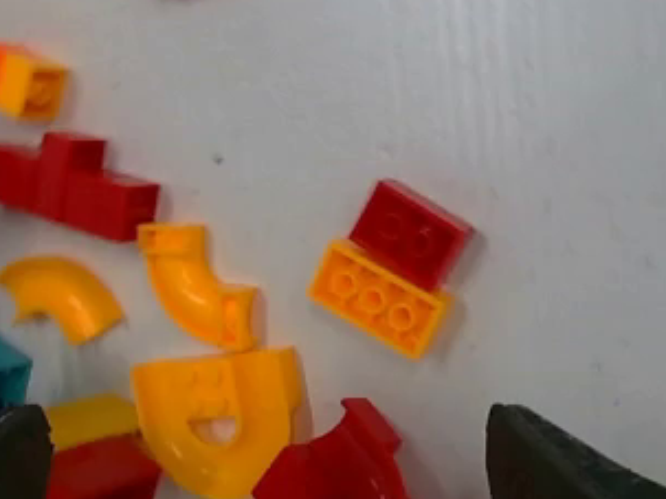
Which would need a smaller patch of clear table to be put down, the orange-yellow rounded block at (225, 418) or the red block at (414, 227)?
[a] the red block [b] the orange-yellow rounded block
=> a
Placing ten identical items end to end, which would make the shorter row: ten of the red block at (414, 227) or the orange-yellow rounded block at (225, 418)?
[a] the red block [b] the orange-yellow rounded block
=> a
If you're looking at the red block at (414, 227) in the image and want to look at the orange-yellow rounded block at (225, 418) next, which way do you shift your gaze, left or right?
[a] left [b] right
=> a
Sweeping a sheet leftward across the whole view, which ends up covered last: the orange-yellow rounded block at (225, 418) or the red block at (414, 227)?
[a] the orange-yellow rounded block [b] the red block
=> a
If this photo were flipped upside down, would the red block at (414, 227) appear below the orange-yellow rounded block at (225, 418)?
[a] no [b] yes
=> b
